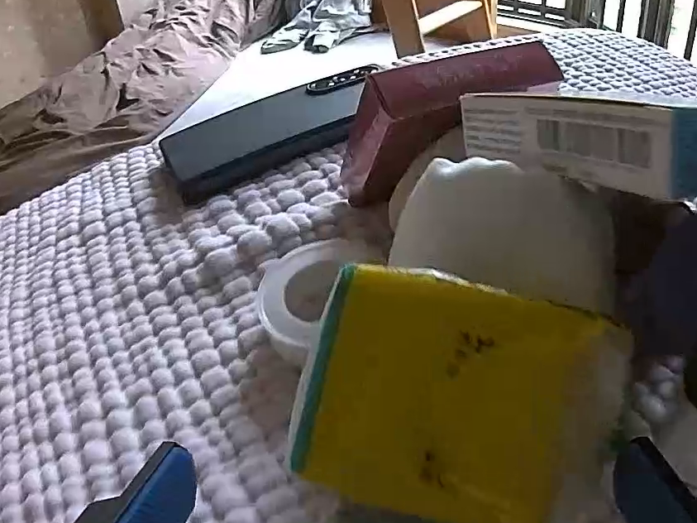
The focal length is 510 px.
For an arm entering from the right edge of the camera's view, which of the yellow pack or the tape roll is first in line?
the yellow pack

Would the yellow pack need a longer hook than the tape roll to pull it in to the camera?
no

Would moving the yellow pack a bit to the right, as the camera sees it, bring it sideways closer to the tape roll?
no

